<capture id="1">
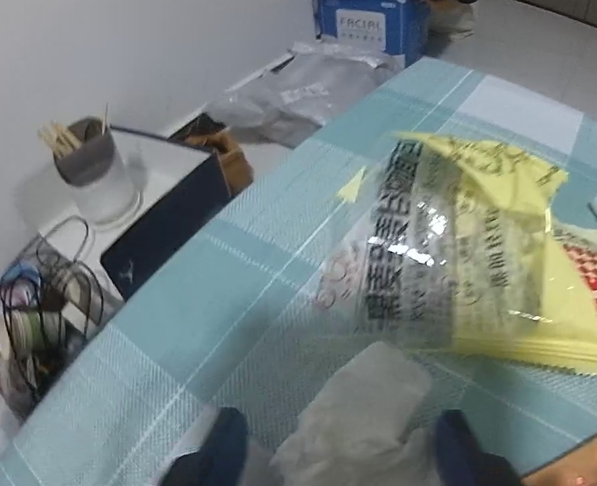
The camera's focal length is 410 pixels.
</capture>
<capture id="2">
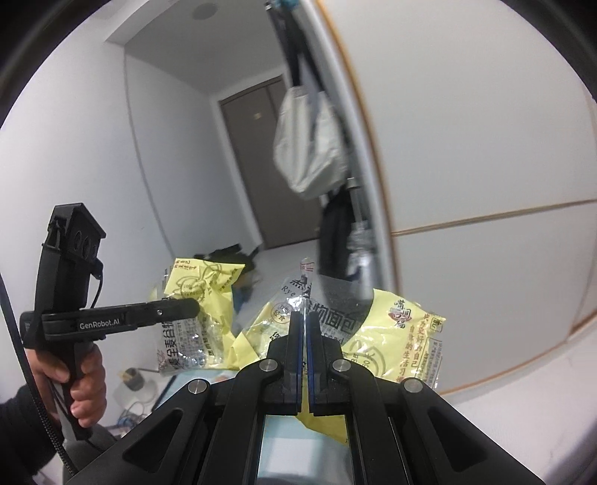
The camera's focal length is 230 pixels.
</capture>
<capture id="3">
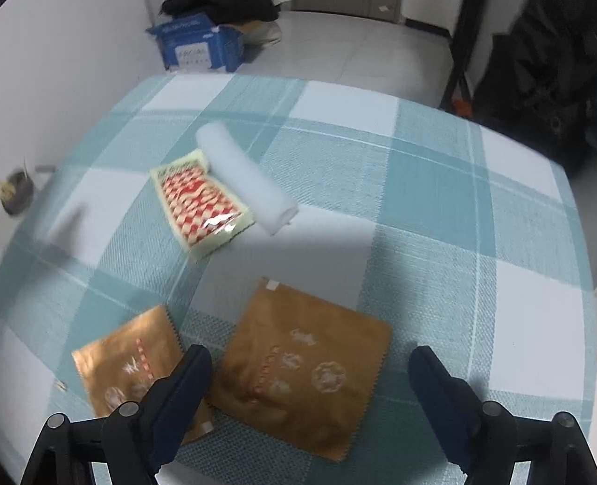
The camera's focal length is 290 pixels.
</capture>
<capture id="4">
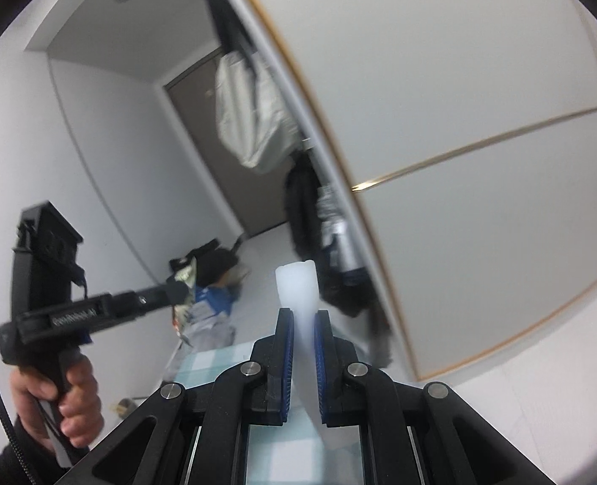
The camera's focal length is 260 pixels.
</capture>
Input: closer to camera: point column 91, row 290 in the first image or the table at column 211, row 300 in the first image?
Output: the table at column 211, row 300 in the first image
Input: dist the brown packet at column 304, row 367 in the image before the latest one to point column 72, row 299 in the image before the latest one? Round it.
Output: 14 centimeters
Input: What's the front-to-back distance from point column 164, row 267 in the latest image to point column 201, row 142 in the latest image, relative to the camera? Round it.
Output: 88 centimeters
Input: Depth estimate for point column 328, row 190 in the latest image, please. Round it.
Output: 57 centimeters
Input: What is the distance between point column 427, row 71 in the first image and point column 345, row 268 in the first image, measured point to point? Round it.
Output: 19 centimeters
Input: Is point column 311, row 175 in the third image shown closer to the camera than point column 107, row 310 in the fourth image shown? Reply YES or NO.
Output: NO
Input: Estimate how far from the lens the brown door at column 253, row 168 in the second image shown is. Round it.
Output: 255 centimeters
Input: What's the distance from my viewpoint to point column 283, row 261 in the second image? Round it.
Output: 237 centimeters
